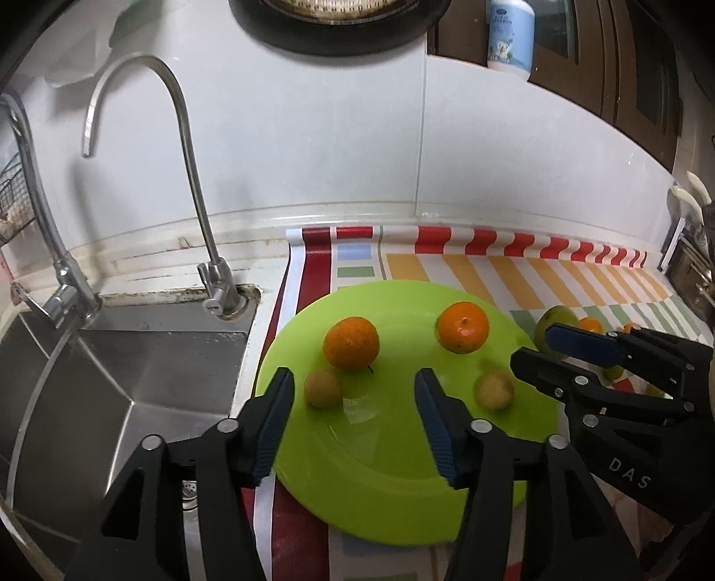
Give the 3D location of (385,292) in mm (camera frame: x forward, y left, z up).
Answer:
(253, -29, 10)

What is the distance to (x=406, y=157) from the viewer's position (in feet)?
0.91

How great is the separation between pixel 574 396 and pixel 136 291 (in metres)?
0.46

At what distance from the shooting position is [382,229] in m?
0.31

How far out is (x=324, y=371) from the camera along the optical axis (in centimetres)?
18.0

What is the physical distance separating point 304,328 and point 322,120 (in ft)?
0.71

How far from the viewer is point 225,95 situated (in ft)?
0.69

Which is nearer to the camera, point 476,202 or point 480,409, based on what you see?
point 480,409

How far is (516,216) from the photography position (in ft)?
1.07

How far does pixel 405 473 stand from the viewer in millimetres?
141

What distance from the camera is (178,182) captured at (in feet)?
0.89

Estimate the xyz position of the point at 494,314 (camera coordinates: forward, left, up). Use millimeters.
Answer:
(227, -127, -10)

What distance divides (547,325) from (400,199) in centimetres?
21.8

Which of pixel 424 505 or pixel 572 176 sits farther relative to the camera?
pixel 572 176

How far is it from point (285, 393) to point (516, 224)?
1.220 feet

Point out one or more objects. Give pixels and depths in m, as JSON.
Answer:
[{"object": "small brown fruit", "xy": [323, 388], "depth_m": 0.170}, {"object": "green plate", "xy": [389, 465], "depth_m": 0.147}, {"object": "curved gooseneck tap", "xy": [188, 148], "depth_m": 0.167}, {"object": "brushed steel sink", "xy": [134, 367], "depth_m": 0.222}]

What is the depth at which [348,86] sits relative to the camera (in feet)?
0.72

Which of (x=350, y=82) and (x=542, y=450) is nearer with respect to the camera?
(x=542, y=450)
